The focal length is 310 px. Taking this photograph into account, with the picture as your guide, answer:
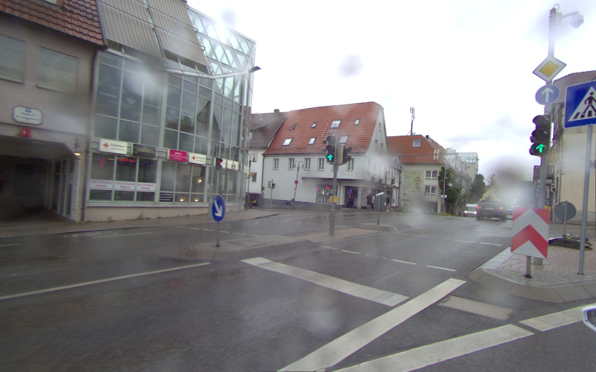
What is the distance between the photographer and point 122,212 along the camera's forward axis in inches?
484

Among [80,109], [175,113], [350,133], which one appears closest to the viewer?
[80,109]

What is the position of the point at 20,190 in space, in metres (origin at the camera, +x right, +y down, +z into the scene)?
(-18.63, 0.14, 20.36)

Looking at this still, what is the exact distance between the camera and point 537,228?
15.2 ft

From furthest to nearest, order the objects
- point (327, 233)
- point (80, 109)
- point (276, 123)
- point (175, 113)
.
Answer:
point (276, 123) > point (175, 113) > point (80, 109) > point (327, 233)

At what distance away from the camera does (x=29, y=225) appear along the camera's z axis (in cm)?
961

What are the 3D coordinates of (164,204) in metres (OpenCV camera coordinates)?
(-6.05, 0.68, 13.57)

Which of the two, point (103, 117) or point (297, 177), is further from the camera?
point (297, 177)

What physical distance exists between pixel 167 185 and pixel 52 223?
5354 millimetres

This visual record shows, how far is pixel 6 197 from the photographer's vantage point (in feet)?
66.2

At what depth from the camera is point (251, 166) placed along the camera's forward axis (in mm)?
39010

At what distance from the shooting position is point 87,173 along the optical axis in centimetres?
1124

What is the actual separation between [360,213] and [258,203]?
1255cm

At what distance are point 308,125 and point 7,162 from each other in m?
27.8

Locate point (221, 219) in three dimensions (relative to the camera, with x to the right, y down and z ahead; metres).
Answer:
(-1.72, 0.66, 6.67)

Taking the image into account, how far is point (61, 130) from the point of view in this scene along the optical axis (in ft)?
34.4

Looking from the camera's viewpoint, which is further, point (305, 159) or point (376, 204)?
point (305, 159)

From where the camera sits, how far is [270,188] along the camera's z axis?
34.7 metres

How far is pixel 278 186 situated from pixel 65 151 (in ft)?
83.7

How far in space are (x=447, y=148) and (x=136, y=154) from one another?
2678 centimetres

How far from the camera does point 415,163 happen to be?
57.8 metres

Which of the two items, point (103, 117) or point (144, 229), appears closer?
point (103, 117)

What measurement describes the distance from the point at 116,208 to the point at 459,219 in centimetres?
1216
